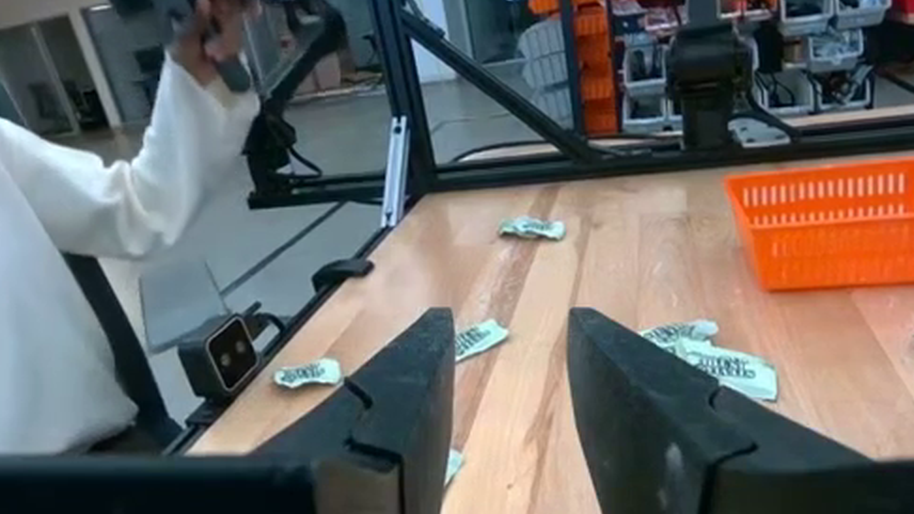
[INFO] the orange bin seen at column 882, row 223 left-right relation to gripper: Right
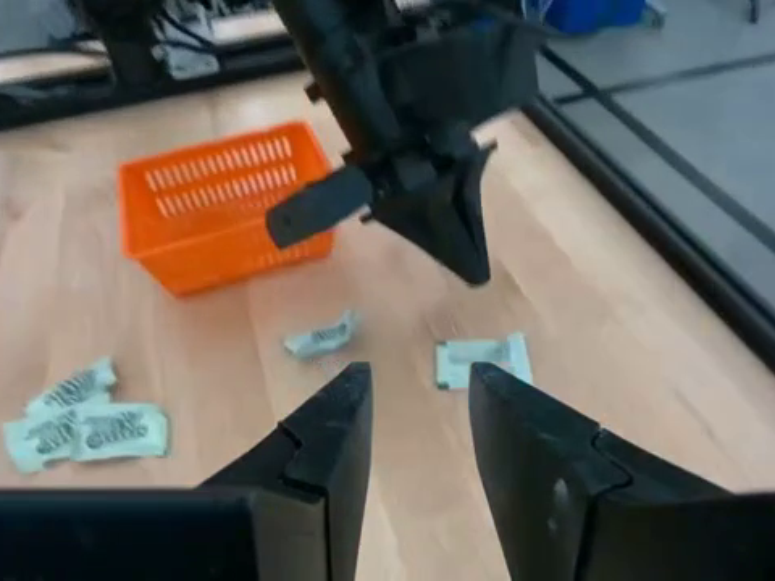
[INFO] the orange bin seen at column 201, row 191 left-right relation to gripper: Left
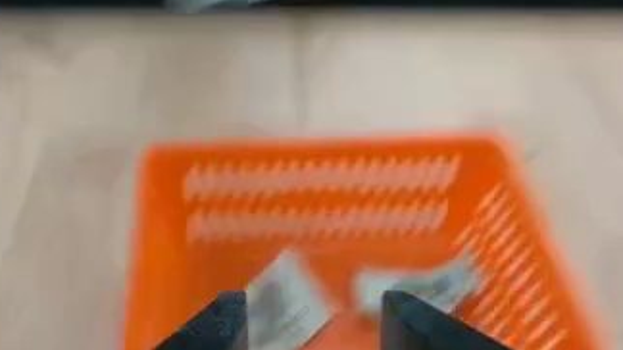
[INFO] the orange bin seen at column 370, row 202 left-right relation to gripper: Right
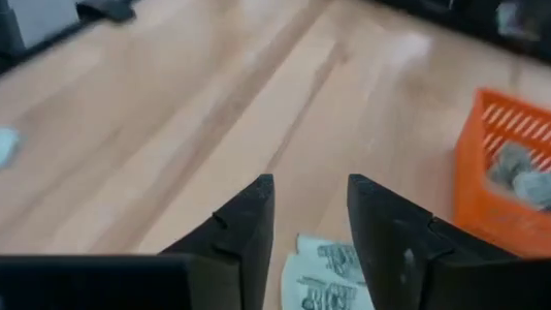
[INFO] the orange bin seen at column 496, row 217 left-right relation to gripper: Right
